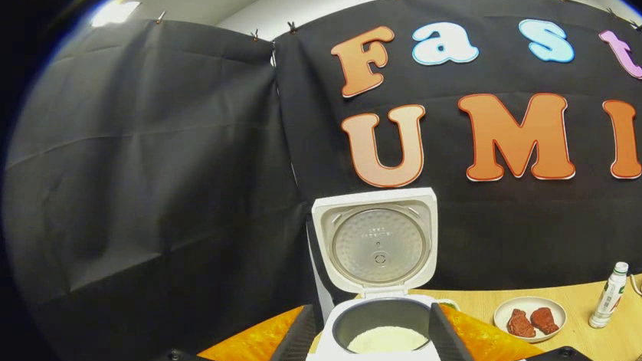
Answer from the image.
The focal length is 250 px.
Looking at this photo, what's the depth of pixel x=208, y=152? 77.8 cm
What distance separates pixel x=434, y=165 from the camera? 72.8 cm
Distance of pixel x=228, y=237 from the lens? 77.5 cm
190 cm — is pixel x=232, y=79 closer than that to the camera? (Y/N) Y
